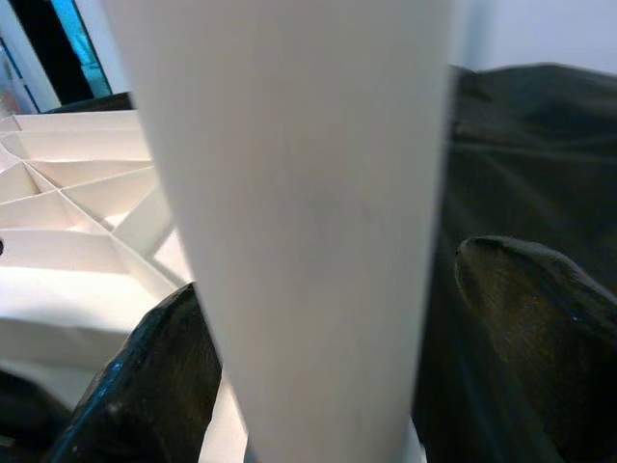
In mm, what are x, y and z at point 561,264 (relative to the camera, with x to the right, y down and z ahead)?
(49, 7, 76)

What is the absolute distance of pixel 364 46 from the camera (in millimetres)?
54

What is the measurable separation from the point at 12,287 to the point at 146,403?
0.943 ft

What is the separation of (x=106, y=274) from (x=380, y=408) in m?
0.28

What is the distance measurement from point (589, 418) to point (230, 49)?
0.241 feet

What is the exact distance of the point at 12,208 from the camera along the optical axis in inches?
13.03

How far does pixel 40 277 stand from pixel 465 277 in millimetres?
310

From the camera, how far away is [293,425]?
6.4 cm

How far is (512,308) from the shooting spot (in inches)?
2.92

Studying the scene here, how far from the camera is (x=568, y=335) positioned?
0.202ft

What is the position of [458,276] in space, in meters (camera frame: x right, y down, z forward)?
(0.036, 0.012, 0.094)

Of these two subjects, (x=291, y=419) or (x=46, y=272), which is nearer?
(x=291, y=419)

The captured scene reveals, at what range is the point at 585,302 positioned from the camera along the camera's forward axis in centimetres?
6.4

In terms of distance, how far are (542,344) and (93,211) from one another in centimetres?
37.4

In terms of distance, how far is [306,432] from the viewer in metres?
0.06

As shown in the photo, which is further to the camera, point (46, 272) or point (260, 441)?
point (46, 272)

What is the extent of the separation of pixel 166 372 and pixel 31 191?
1.370 feet

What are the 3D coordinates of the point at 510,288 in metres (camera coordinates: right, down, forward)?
(0.039, 0.012, 0.074)

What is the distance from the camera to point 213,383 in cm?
8.2

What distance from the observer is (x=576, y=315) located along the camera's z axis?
0.06 m

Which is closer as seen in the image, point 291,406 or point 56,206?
point 291,406
